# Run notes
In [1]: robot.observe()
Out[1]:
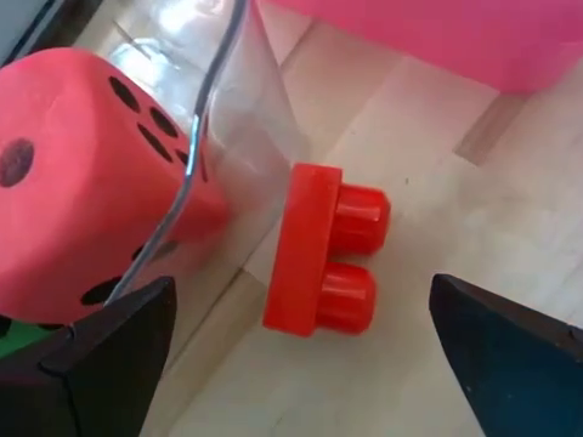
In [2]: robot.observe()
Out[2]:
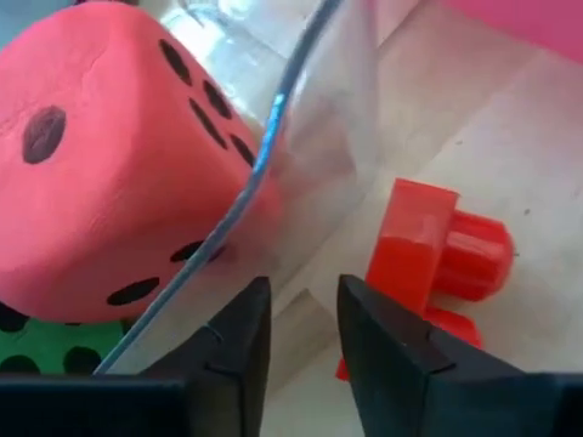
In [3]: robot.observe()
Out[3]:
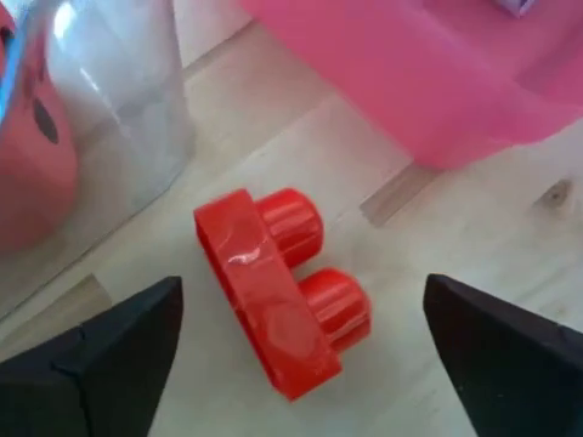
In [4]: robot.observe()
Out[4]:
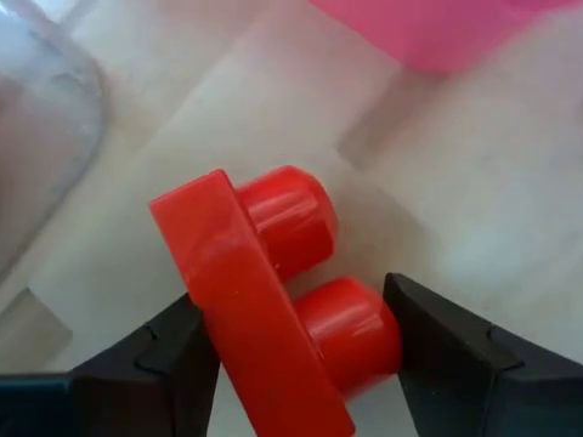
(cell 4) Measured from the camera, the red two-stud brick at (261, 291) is 3.2 inches away.
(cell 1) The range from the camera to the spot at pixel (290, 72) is 7.7 inches.
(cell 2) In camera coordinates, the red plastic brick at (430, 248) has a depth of 4.5 inches.
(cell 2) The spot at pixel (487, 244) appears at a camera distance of 4.6 inches.
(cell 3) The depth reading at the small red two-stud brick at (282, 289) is 4.5 inches.
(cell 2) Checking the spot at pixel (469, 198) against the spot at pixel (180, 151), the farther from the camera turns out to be the spot at pixel (469, 198).
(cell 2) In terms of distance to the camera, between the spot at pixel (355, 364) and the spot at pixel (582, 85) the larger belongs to the spot at pixel (582, 85).
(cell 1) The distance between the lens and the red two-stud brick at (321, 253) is 5.7 inches.
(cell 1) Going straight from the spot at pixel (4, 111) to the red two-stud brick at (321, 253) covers 4.6 inches.
